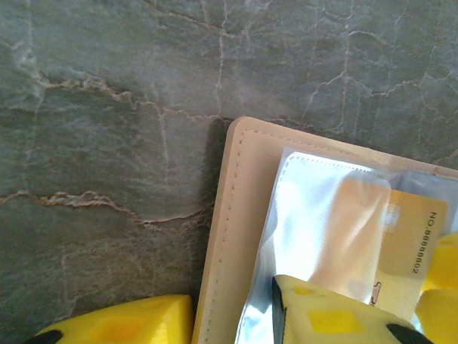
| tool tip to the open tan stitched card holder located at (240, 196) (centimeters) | 3 |
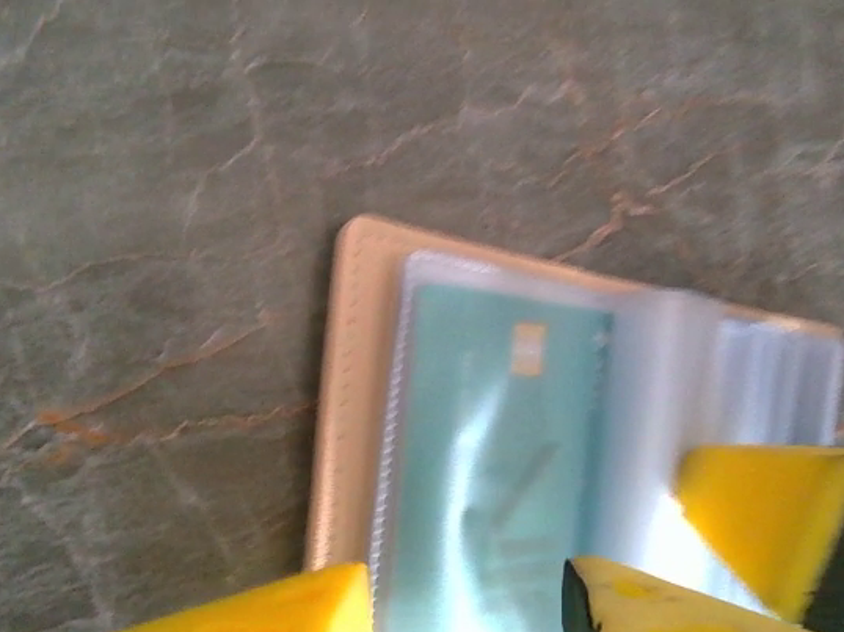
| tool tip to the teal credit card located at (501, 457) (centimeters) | 4 |
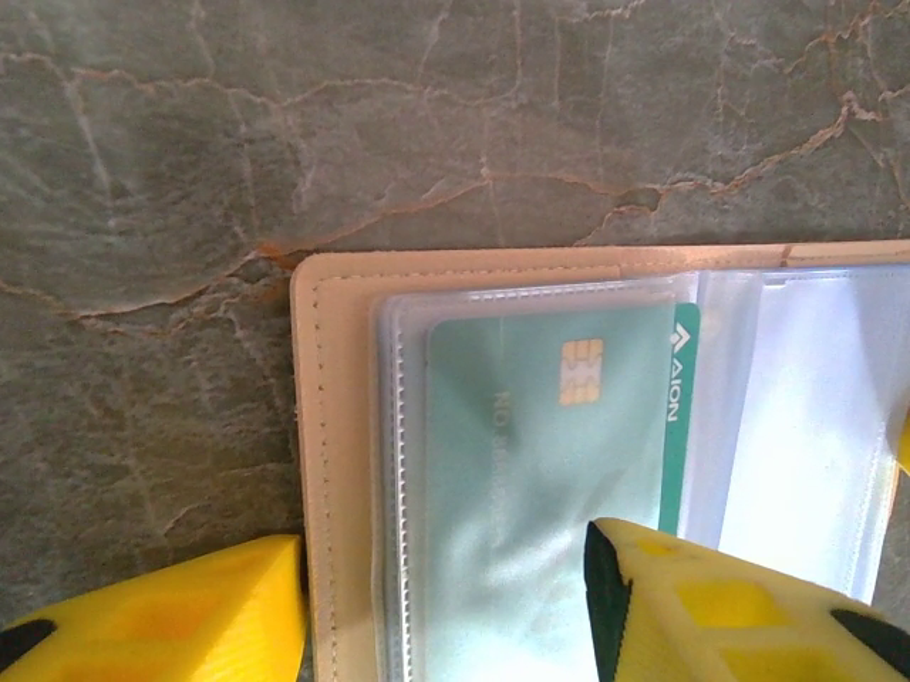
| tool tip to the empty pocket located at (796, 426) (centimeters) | 9 |
